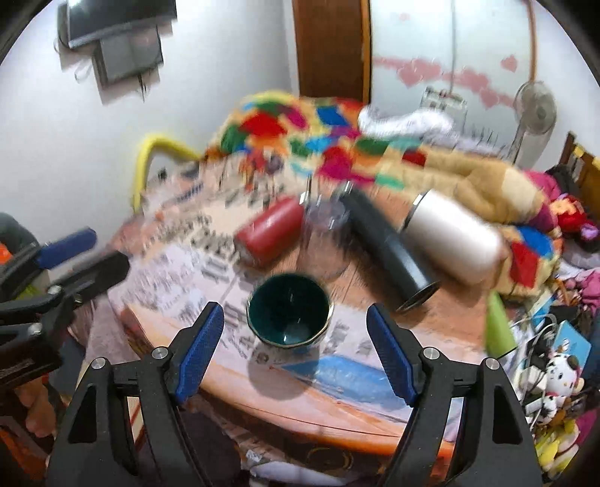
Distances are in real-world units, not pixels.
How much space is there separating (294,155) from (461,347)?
722 mm

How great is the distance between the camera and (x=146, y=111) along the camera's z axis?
1.003 metres

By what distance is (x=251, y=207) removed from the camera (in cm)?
43.2

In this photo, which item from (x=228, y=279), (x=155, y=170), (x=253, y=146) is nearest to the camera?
(x=228, y=279)

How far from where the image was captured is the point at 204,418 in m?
0.321

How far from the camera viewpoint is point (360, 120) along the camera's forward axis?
898 mm

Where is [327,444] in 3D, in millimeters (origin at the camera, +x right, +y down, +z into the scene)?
(37, 211, 181)

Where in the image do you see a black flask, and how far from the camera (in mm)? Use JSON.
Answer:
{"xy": [390, 247], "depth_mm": 258}

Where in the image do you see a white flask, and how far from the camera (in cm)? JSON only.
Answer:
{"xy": [455, 239], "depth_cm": 24.3}

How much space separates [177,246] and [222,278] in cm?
13.2

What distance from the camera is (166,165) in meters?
1.309

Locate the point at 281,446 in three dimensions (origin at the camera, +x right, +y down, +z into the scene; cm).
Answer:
(-1.8, 32.5, 27.6)

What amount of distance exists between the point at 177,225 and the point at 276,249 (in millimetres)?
309

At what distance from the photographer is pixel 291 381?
227 millimetres

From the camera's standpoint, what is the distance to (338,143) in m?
0.737

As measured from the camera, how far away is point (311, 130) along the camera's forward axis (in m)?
0.864

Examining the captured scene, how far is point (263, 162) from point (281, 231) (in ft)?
1.188

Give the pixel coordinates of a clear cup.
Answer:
(324, 239)

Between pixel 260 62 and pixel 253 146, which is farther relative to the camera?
pixel 260 62

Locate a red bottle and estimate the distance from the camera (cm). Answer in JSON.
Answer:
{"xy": [271, 233], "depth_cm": 30.8}

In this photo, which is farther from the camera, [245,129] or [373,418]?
[245,129]
